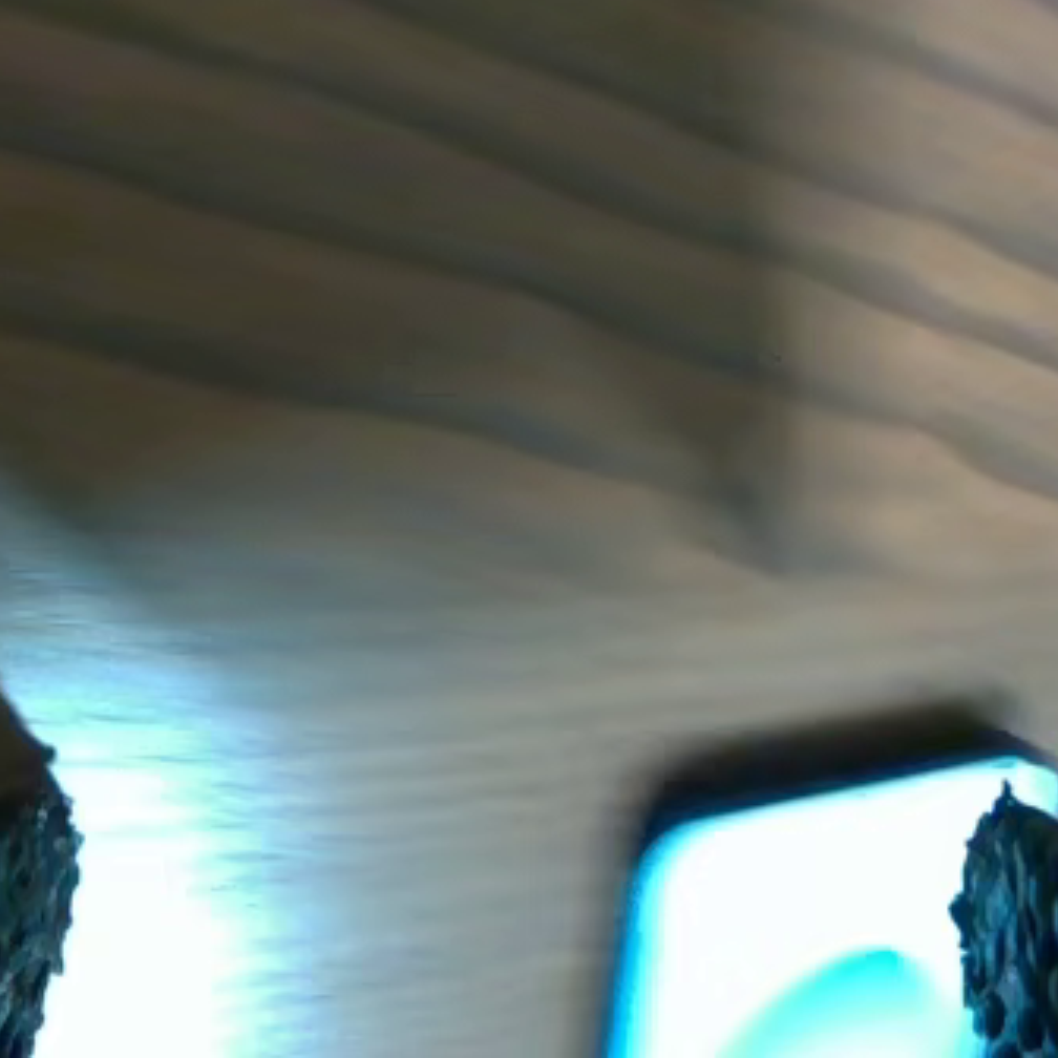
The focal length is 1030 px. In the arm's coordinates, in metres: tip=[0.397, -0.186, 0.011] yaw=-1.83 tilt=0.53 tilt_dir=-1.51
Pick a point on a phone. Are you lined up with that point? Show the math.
Phone: at (788, 943)
Where the gripper would land: (422, 751)
Error right in the picture ≈ 0.050 m
Error up in the picture ≈ -0.041 m
Picture right, in the arm's axes = (cos(yaw), sin(yaw)) = (cos(-1.83), sin(-1.83)) = (-0.256, -0.967)
Picture up, in the arm's axes = (-sin(yaw), cos(yaw)) = (0.967, -0.256)
Move = error right · picture right + error up · picture up = 0.050 · (-0.256, -0.967) + (-0.041) · (0.967, -0.256) = (-0.052, -0.038) m
New position = tip + move = (0.397, -0.186) + (-0.052, -0.038) = (0.345, -0.224) m
Length of the move = √((-0.052)² + (-0.038)²) = 0.064 m
Lined up (within 0.02 m)? 0.064 ≥ 0.02, so no
